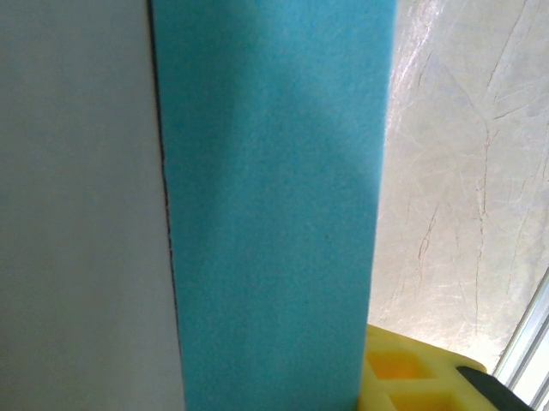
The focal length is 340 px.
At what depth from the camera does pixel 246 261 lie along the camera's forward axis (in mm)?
52

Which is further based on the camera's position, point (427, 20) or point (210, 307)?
point (427, 20)

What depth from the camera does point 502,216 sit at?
0.659 feet

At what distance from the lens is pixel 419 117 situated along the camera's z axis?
0.580 ft

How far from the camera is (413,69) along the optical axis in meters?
0.169

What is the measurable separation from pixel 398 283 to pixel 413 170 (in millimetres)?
70

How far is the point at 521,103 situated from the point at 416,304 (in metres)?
0.130

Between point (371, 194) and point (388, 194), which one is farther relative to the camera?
point (388, 194)

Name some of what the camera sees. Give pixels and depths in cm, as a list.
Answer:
- teal panel [274,214]: 5.1 cm

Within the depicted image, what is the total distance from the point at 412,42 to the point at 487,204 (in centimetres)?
10.4

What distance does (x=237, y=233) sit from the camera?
5.1 centimetres

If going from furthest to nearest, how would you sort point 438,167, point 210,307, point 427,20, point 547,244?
point 547,244 → point 438,167 → point 427,20 → point 210,307

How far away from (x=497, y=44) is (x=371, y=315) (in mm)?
165

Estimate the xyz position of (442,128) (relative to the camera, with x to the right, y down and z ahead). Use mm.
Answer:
(93, -42, 180)

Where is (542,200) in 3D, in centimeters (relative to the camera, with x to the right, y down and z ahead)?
(16.5, -0.3, 20.1)

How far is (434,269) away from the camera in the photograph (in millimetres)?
205

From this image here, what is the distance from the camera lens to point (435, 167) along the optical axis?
18.6 centimetres

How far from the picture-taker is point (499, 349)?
0.231 m
